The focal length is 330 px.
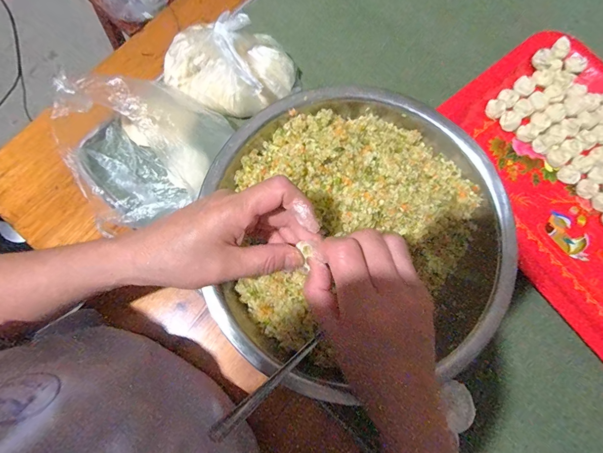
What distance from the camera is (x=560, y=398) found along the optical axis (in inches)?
13.60

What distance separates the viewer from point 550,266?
0.371 meters

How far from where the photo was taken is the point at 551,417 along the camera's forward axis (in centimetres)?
34.1

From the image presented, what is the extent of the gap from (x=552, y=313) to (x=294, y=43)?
445mm

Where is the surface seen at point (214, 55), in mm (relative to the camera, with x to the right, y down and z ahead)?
(-99, -194, 372)

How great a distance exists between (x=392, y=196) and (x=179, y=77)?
11.21 inches

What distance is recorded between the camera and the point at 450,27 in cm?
43.7

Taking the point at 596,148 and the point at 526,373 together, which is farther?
the point at 596,148

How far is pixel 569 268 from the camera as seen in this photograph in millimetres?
374

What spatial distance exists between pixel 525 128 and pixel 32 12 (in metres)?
1.946

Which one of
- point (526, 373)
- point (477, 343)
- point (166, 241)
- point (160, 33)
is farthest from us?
point (160, 33)

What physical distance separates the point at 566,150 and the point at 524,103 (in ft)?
0.247

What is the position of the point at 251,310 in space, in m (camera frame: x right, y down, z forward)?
(-0.046, 0.078, 0.305)

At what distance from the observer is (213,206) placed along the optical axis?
215mm

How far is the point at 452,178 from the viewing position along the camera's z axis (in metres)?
0.330

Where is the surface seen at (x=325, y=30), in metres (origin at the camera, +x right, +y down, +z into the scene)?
(0.032, -0.258, 0.435)

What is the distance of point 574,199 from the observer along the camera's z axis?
0.389 meters

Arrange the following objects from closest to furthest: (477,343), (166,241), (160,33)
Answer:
(166,241)
(477,343)
(160,33)

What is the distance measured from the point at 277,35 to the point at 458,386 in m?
0.457

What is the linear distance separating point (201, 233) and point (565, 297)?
395 millimetres

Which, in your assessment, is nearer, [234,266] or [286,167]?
[234,266]

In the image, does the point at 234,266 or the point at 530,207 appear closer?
the point at 234,266

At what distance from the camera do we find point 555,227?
1.258 feet
